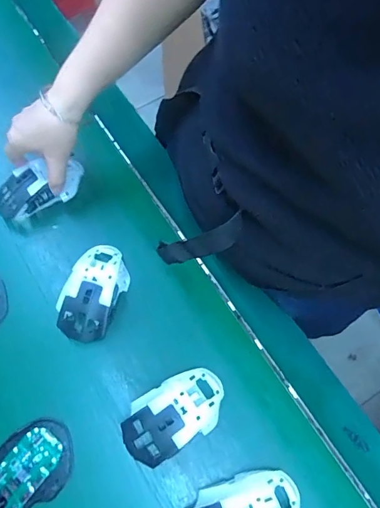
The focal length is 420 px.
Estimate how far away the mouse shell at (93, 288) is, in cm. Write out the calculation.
Edge pixels: (117, 248), (69, 339)
Physical span ≈ 11.8 cm
Span in the image = √((117 − 69)² + (339 − 248)²) = 103 px
Depth = focal length × physical span / span in the image = 420 × 11.8 / 103 = 48.1 cm
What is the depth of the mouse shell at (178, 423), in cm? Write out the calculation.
Edge pixels: (125, 446), (222, 384)
Physical span ≈ 12.0 cm
Span in the image = √((222 − 125)² + (446 − 384)²) = 115 px
Depth = focal length × physical span / span in the image = 420 × 12.0 / 115 = 43.8 cm
